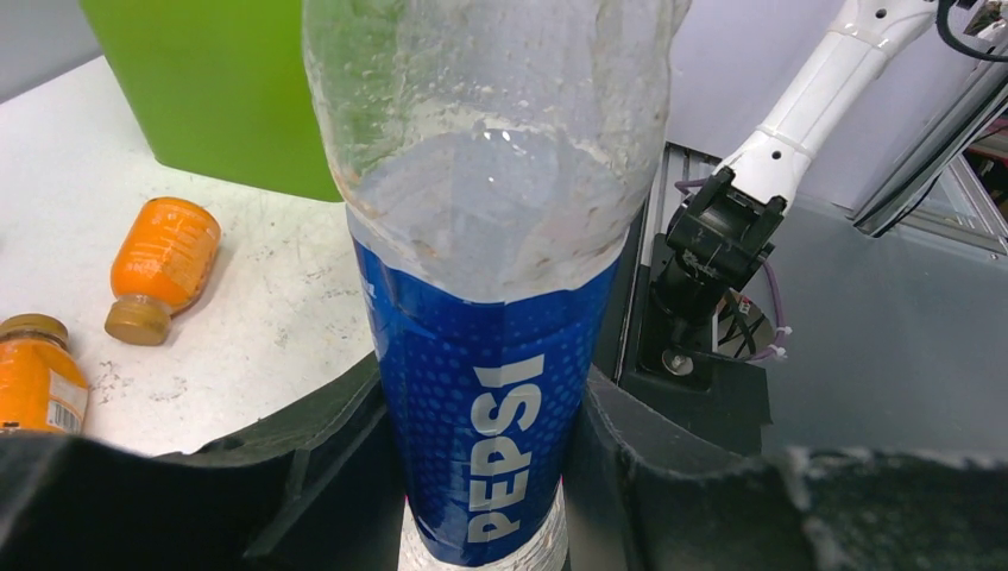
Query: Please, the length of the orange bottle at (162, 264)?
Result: Estimated 0.12m.
